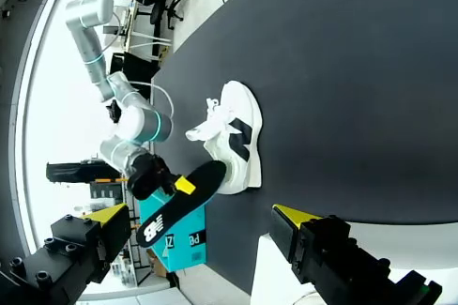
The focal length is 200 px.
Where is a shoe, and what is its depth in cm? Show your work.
Position in the image: (231, 129)
Edge pixels: (209, 98), (260, 186)
Apparent size = √((260 - 209)² + (186 - 98)²) = 102 px
Physical size ≈ 26.0 cm
Distance from the camera = focal length × physical size / apparent size = 200 × 26.0 / 102 = 51.0 cm
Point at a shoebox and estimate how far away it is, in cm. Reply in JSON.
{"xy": [180, 250], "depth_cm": 62.3}
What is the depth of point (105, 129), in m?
3.18
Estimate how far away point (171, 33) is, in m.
3.19
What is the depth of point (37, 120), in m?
2.55
